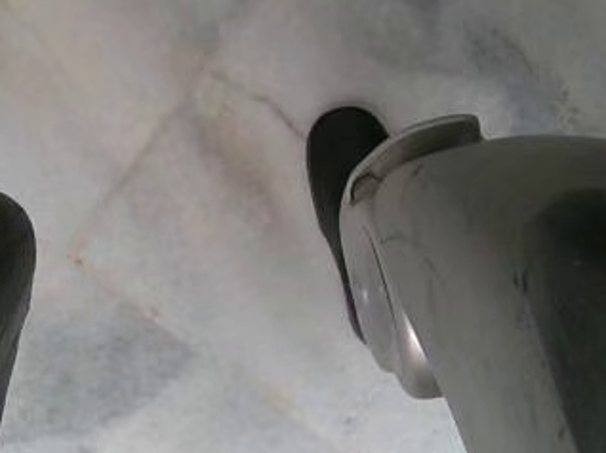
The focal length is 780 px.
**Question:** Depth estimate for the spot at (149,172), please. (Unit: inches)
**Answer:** The range from the camera to the spot at (149,172) is 23.2 inches.

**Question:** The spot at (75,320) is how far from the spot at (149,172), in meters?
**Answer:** The actual distance between the spot at (149,172) and the spot at (75,320) is close to 0.133 meters.

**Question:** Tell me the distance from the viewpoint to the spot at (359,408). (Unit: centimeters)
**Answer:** The range from the camera to the spot at (359,408) is 61.8 centimeters.

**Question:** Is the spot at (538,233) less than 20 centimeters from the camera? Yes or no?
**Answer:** Yes

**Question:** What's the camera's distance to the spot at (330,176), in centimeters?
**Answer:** Seen from the camera, the spot at (330,176) lies at a depth of 55.8 centimeters.

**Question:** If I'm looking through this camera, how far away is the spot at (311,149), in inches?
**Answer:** Relative to the camera, the spot at (311,149) sits at a depth of 22.8 inches.

